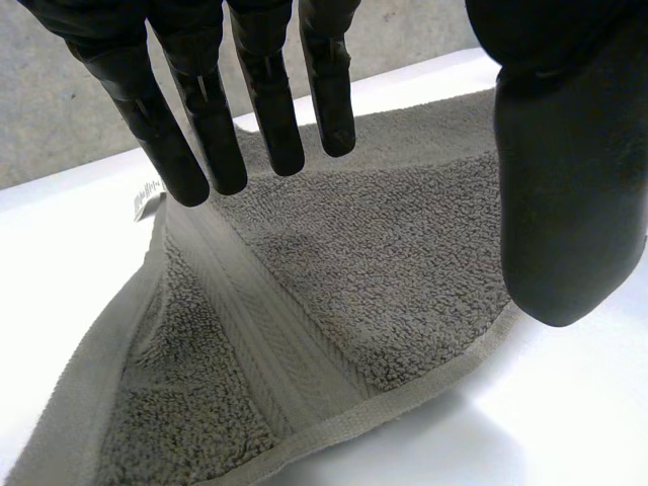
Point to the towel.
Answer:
(405,274)

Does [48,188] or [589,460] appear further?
[48,188]

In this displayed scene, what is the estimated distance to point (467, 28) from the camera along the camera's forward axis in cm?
96.1

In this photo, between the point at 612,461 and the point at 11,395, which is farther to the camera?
the point at 11,395

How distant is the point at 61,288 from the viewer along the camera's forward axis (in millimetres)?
310

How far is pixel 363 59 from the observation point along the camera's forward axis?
844 mm

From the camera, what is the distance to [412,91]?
0.69 m

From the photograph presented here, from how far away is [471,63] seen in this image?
82.9 cm

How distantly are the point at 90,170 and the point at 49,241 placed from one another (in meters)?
0.25

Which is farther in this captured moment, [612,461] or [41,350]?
[41,350]

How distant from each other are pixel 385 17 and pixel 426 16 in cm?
12.0

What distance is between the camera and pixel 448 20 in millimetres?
922

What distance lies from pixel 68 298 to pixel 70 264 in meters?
0.06

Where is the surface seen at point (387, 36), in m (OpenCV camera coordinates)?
(0.134, -0.453, 0.854)

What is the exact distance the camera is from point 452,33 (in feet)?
3.09

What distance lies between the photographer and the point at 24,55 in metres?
0.56

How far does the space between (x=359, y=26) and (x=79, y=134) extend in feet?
1.86

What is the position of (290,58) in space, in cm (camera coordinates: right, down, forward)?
(-6.7, -36.1, 75.9)
